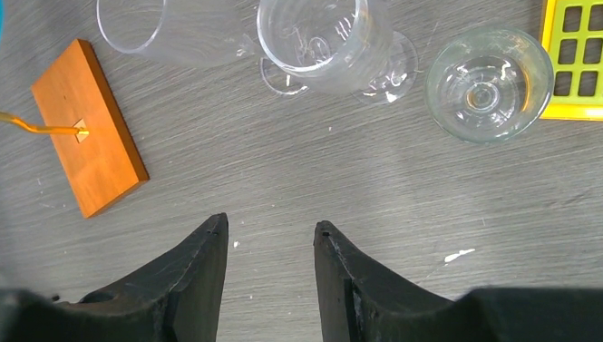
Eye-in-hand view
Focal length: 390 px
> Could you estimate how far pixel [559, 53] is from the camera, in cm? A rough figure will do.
~29 cm
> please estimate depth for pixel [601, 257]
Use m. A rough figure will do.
~0.31 m
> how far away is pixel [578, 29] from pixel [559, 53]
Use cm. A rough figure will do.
~2 cm
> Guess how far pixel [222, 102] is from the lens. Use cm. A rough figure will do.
~44 cm
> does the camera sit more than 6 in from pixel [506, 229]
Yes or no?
yes
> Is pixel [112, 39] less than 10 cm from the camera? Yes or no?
no
